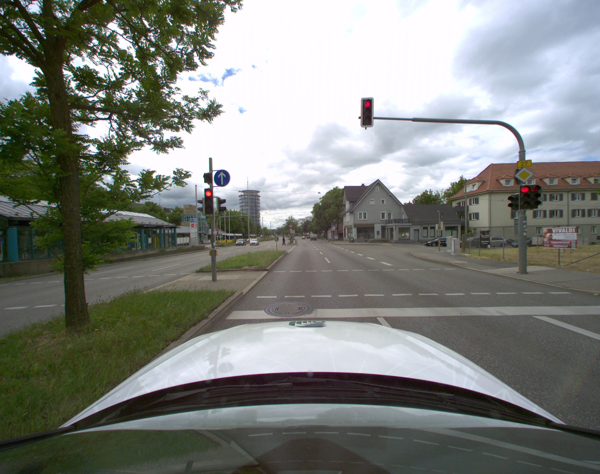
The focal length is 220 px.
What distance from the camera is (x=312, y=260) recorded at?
45.1 ft

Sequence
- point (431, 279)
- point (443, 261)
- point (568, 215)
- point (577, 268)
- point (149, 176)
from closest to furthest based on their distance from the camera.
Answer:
point (149, 176)
point (431, 279)
point (577, 268)
point (443, 261)
point (568, 215)

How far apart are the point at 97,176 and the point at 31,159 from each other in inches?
30.0

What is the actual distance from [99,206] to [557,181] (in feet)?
201

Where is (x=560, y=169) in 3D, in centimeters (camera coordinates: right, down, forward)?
(4852, -1236, 4249)

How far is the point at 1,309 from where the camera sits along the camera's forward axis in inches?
217

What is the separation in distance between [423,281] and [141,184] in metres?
8.03

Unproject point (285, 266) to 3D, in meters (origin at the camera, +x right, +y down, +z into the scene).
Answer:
(-0.94, 1.55, 11.33)

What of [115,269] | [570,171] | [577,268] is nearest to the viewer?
[577,268]

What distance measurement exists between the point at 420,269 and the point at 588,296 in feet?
15.8

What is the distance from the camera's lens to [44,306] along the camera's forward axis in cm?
551

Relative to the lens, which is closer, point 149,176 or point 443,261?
point 149,176

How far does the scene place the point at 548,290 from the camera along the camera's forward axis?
241 inches

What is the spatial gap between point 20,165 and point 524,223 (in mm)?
55895

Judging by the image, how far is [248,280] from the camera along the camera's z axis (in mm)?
7768

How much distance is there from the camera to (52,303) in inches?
231

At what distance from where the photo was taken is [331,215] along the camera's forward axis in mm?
58415

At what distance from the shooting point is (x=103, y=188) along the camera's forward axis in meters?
3.52

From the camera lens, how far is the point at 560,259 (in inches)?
411

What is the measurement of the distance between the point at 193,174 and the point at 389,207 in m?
44.0

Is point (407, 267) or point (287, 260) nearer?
point (407, 267)

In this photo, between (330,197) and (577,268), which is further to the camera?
(330,197)

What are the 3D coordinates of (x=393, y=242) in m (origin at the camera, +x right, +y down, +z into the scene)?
(14.69, 1.10, 36.83)
